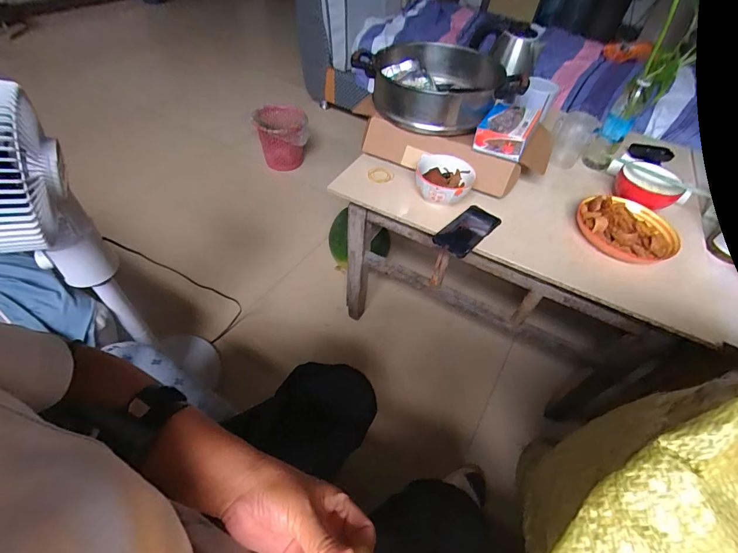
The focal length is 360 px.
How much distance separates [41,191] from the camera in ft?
1.679

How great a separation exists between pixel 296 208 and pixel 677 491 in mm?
1657

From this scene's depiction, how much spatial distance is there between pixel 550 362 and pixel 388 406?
574mm

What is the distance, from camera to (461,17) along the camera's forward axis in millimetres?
2339

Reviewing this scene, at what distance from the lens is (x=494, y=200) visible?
0.857m

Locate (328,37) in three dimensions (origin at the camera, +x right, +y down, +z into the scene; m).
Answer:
(-0.233, -1.386, 2.112)

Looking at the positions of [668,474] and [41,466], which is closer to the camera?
[668,474]

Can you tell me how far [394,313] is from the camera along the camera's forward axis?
124.0cm

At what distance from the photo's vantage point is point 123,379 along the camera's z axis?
332 millimetres

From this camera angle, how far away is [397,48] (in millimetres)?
983

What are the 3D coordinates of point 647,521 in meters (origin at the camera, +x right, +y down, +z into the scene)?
(0.117, 0.103, 0.153)

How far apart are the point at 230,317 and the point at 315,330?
274mm

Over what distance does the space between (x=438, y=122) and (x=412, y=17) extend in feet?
6.298

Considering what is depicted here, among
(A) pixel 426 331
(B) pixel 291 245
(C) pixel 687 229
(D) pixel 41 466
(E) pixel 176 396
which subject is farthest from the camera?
(B) pixel 291 245

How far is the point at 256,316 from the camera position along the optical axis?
3.973ft

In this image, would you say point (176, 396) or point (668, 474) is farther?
point (176, 396)

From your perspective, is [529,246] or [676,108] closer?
[529,246]

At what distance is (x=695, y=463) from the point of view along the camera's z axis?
0.156 meters

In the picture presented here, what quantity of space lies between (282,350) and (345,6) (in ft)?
6.343

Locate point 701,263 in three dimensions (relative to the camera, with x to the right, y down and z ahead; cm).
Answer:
(75.7, -2.9, 82.7)

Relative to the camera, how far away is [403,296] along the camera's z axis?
127.2cm

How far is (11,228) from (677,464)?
682 mm

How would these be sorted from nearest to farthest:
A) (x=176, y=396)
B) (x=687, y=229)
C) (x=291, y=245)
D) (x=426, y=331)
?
(x=176, y=396), (x=687, y=229), (x=426, y=331), (x=291, y=245)
